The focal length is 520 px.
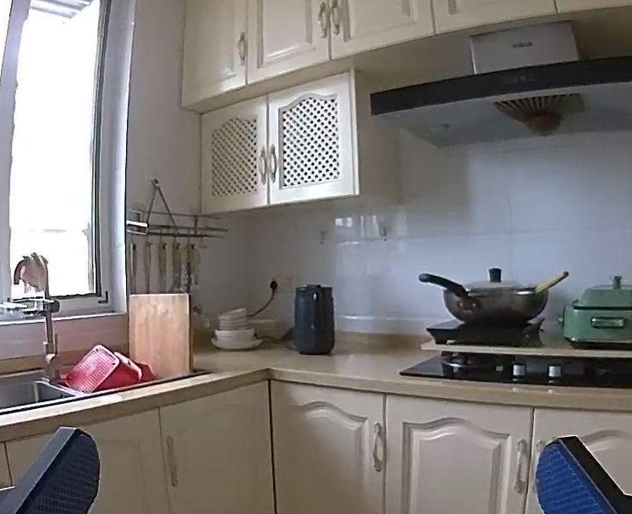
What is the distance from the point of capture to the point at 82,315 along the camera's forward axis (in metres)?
1.774

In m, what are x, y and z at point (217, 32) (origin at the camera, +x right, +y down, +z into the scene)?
(-0.411, -0.950, 2.125)

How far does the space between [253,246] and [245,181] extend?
40.7cm

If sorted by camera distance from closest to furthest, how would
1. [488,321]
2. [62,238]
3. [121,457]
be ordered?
1. [121,457]
2. [488,321]
3. [62,238]

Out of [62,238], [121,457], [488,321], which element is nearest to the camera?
[121,457]

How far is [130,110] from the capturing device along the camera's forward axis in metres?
1.968

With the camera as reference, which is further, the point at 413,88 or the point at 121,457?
the point at 413,88

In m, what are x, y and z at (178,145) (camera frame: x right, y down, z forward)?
(-0.564, -0.461, 2.143)

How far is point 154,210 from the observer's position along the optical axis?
79.90 inches

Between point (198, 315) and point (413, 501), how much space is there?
3.786 ft

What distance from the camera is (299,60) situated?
1.863m

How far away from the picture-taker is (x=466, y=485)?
131.3 centimetres

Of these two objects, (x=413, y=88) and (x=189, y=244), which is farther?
(x=189, y=244)

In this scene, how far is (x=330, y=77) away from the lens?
1913 millimetres

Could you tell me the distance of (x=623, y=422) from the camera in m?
1.089

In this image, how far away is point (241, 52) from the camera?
6.673 ft

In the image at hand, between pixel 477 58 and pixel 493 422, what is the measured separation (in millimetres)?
1044

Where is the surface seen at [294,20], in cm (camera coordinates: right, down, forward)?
(-7.8, -88.5, 189.3)

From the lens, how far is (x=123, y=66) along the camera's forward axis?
196.7 cm

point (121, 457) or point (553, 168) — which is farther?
point (553, 168)

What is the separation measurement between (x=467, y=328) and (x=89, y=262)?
1365mm

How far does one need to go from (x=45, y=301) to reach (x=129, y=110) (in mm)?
832

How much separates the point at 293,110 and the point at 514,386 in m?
1.286
